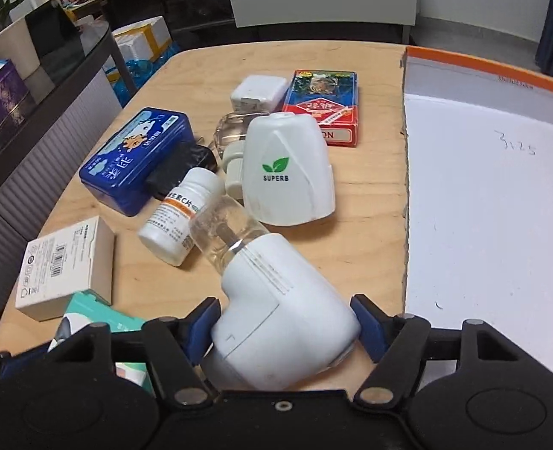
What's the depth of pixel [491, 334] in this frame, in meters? About 0.07 m from the camera.
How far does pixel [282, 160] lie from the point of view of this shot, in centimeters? Depth: 16 cm.
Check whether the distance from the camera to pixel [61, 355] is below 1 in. No
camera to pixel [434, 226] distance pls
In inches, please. Pixel [434, 226] sits about 7 in away.
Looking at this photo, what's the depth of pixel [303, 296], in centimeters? The camera is 11 cm from pixel [303, 296].
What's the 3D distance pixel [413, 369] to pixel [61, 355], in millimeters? Somewhere around 89 mm.
